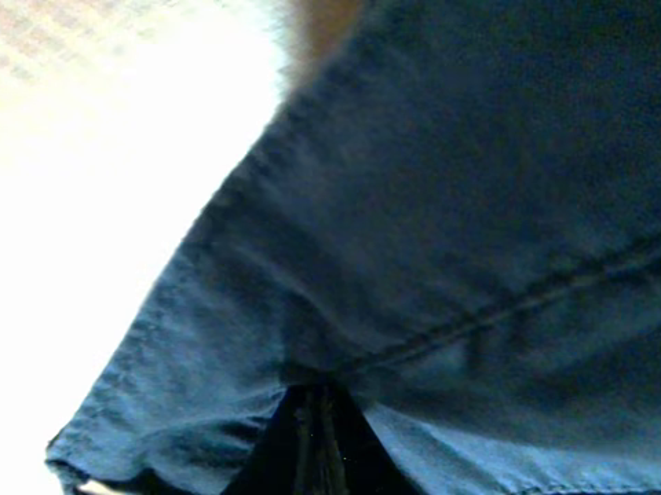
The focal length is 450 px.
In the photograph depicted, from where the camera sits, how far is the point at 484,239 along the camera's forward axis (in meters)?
0.079

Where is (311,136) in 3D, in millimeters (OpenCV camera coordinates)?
(-3, -18, 71)

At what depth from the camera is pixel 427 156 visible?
7.1cm

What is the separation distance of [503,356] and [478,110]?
0.172ft

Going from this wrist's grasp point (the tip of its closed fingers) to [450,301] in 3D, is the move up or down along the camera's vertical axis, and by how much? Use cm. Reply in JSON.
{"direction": "up", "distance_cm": 2.4}

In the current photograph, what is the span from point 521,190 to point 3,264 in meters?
0.108

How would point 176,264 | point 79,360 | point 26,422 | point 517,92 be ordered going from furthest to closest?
point 26,422 > point 79,360 > point 176,264 > point 517,92

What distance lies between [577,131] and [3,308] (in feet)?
0.416

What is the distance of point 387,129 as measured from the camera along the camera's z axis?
0.227ft

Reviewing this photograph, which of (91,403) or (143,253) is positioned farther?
(91,403)

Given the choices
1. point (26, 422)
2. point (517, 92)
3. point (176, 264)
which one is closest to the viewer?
point (517, 92)

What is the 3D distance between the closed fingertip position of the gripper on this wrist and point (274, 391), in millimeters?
9

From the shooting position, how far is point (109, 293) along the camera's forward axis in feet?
0.319

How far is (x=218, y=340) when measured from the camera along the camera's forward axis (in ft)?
0.306

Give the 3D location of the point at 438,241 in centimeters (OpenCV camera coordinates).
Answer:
(1.9, -0.1, 7.9)

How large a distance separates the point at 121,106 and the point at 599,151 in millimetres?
77

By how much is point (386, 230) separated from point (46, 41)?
6.3cm

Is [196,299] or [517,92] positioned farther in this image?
[196,299]

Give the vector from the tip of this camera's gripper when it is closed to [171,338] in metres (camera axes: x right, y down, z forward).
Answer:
(-0.030, -0.014, 0.000)

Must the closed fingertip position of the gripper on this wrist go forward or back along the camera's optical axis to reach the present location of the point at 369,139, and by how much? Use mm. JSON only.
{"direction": "back", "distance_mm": 25}

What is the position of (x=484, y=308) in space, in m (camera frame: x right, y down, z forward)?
(0.029, 0.012, 0.087)

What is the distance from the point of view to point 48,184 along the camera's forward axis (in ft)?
0.277

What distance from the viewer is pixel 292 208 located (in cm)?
7.8

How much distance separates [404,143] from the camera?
7.0cm

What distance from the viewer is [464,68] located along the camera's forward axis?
0.063 metres
